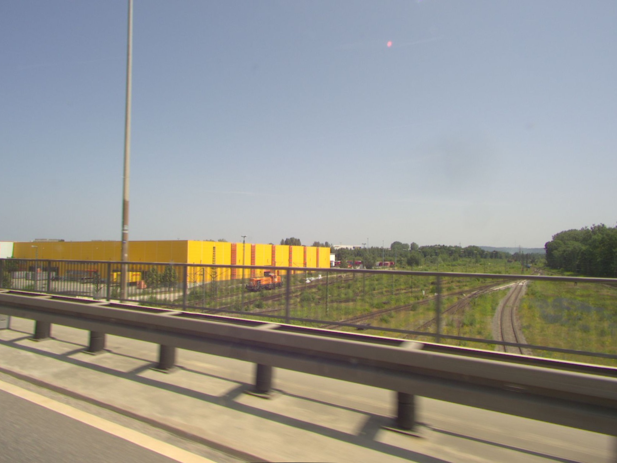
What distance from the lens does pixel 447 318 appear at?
2508 inches

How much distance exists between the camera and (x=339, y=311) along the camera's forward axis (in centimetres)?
6605

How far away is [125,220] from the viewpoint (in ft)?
29.7

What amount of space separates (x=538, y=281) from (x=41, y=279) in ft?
37.9

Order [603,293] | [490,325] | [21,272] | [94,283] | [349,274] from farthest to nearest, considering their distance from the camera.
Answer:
[490,325], [21,272], [94,283], [349,274], [603,293]

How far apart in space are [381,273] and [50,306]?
454cm

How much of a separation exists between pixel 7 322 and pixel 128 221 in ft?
11.8

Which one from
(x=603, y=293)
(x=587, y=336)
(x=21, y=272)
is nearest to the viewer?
(x=603, y=293)

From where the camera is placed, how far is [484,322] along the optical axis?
59.6 meters

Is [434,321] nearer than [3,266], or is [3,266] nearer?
[3,266]

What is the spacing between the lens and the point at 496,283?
505 centimetres

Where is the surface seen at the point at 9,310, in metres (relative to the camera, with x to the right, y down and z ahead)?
(-4.31, 1.09, 5.22)

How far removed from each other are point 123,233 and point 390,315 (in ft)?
192

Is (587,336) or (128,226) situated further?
(587,336)

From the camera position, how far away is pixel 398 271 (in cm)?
568

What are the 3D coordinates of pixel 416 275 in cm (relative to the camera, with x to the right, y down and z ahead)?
(154, 61, 552)

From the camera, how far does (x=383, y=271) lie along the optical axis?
18.9ft

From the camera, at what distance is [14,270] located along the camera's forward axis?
10571 millimetres

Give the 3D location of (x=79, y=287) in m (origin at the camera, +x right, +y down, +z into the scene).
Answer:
(-5.76, 1.34, 9.18)

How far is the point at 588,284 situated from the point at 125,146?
9323 mm

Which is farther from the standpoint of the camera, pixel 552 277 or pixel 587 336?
pixel 587 336

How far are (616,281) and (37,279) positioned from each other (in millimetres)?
12376

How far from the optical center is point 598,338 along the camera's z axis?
49434 mm
